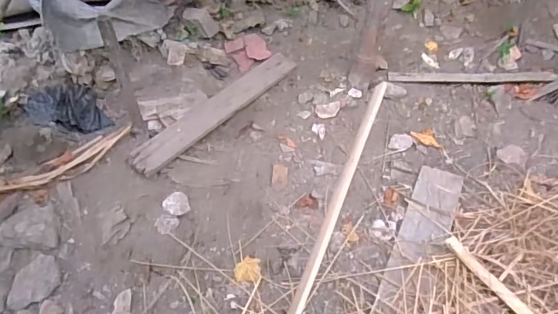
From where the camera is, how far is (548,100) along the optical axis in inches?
52.29

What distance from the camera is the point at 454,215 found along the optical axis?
1.072 m

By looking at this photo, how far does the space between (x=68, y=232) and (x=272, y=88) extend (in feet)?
2.200

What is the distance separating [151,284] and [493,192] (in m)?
0.822

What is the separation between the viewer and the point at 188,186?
115.4 cm

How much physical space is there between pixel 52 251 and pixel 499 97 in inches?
49.11

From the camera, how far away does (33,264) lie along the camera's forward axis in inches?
39.47

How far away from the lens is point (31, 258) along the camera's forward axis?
39.97 inches

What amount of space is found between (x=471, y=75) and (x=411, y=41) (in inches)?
9.50

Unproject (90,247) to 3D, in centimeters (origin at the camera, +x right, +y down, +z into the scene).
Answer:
(-42.7, 20.3, 104.7)

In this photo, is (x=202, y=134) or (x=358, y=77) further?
(x=358, y=77)

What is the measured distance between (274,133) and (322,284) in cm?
45.2

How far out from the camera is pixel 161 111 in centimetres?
125.4

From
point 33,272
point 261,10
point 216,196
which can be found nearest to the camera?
point 33,272

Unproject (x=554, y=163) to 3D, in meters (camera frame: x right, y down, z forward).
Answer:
(0.703, 0.017, 1.184)

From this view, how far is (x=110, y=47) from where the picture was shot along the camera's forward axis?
103.4cm

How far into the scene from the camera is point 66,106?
129.1 cm

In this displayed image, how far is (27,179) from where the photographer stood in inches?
45.40

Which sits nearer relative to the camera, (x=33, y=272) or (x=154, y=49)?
(x=33, y=272)

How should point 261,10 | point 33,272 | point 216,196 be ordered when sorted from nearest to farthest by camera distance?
point 33,272 < point 216,196 < point 261,10

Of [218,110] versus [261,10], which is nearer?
[218,110]

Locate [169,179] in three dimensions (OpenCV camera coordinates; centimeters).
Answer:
(-27.4, 5.7, 116.4)

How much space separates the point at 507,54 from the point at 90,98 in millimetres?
1244
